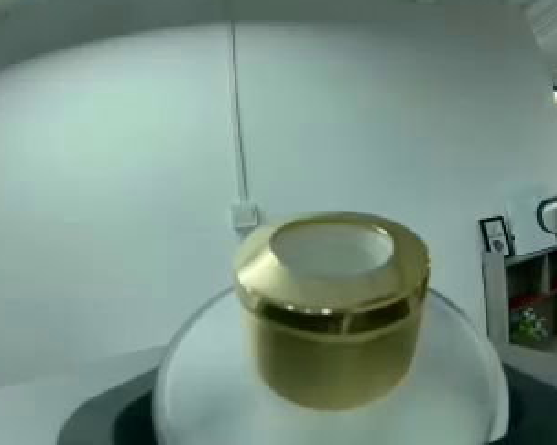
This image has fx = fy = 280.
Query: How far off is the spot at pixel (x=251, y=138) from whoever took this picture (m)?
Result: 1.039 m.
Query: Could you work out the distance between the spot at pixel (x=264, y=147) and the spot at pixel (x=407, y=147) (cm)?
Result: 61.2 cm.
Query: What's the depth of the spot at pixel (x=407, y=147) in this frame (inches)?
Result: 42.5 in.
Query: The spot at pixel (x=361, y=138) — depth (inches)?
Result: 42.1 in.
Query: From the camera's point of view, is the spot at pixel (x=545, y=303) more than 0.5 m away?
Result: Yes.
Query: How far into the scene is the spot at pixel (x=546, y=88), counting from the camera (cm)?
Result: 118.8 cm.
